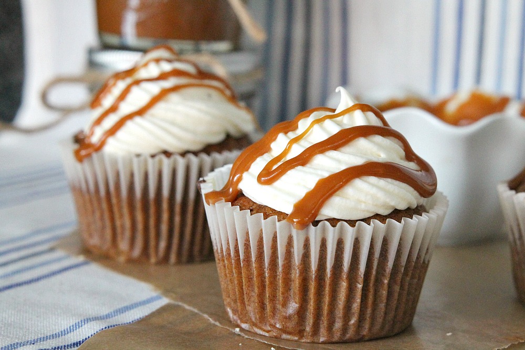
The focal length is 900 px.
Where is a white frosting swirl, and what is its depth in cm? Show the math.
Location: (333, 162)
Edge pixels: (242, 175), (418, 169)
Apparent span = √((418 - 242)² + (175 - 169)²) = 176 px
Real span ≈ 5.0 cm
Depth = focal length · real span / apparent span = 900 · 5.0 / 176 = 25.6 cm
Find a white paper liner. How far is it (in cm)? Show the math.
Location: (323, 253)
Edge pixels: (216, 260), (423, 276)
Apparent span = √((423 - 216)² + (276 - 260)²) = 208 px
Real span ≈ 6.1 cm
Depth = focal length · real span / apparent span = 900 · 6.1 / 208 = 26.4 cm
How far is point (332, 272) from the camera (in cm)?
25.6
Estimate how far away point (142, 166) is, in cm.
31.5
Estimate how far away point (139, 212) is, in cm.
32.1
